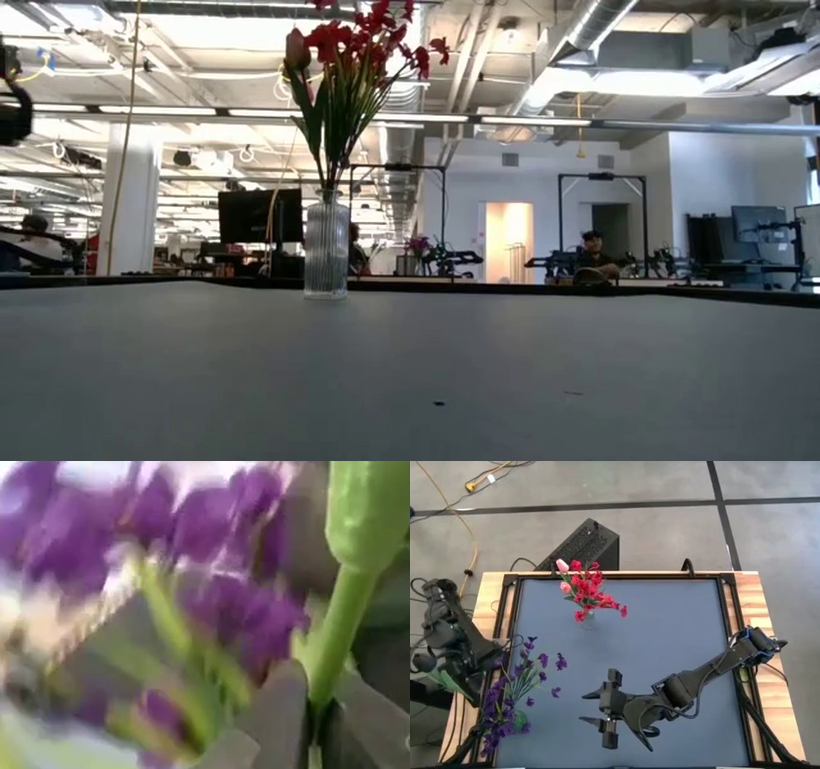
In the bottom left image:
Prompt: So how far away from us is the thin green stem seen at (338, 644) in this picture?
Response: 8.8 cm

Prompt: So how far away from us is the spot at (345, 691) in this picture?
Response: 8.7 cm

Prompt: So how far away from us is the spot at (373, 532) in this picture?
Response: 8.1 cm

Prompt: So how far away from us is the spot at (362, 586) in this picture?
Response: 8.5 cm

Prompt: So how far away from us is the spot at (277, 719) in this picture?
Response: 7.7 cm

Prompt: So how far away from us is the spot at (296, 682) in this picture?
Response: 9.3 cm

